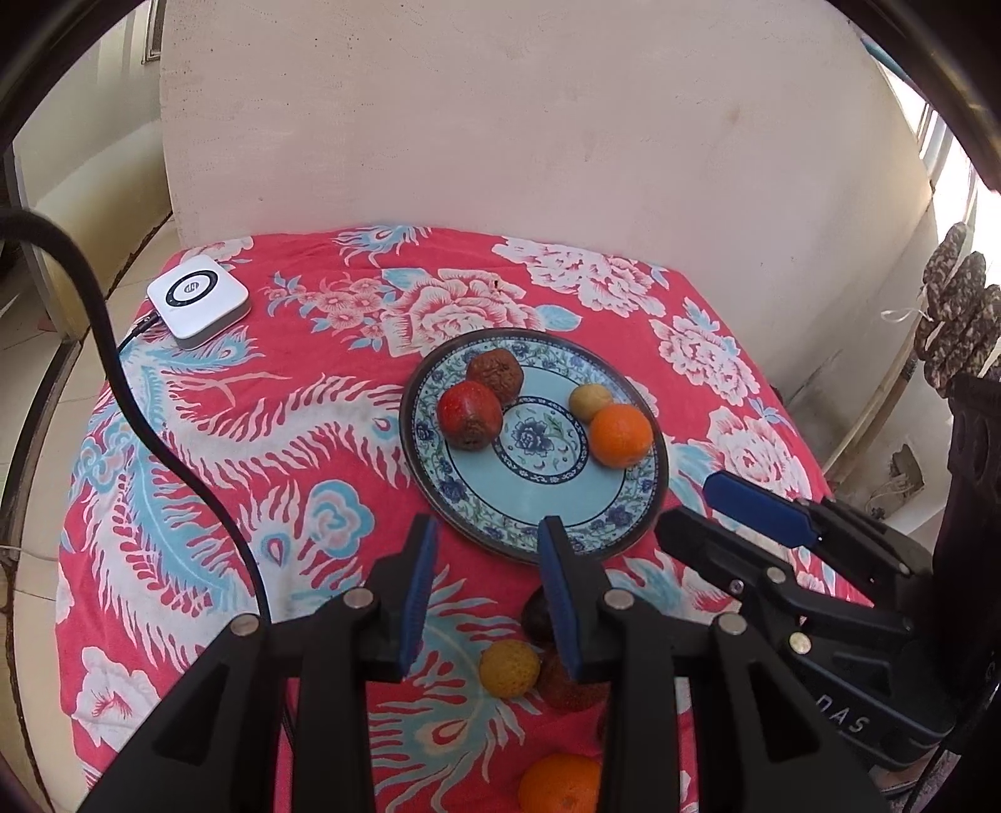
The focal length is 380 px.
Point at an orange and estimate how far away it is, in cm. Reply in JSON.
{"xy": [620, 430], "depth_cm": 18.2}
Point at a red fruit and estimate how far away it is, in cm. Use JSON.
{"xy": [470, 419], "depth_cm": 16.9}
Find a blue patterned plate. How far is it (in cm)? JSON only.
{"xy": [540, 469], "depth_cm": 19.3}
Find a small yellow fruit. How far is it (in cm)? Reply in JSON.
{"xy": [508, 665], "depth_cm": 11.9}
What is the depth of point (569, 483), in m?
0.192
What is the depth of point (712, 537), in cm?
10.8
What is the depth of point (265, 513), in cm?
14.9
